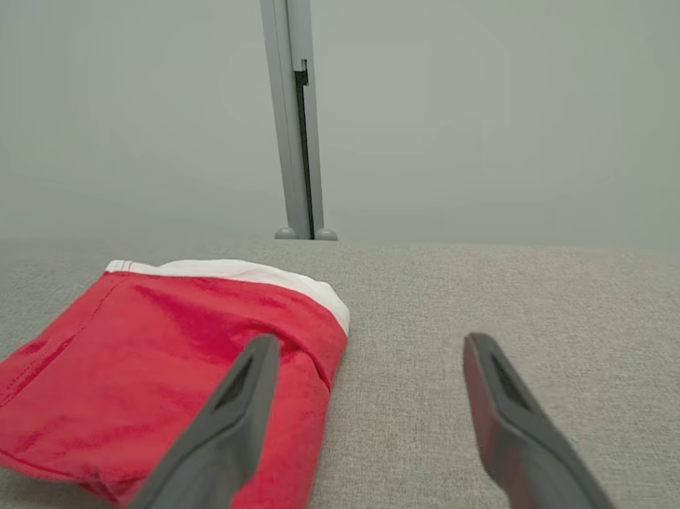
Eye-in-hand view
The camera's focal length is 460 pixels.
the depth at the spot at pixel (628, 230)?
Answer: 77.3 cm
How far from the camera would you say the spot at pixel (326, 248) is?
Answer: 45.6 cm
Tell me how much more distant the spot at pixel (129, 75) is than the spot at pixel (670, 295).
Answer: 40.8 cm
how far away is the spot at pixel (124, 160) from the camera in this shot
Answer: 83.0 cm
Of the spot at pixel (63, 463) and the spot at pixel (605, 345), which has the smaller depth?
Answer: the spot at pixel (63, 463)
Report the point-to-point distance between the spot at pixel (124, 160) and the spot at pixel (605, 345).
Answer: 79.7 cm
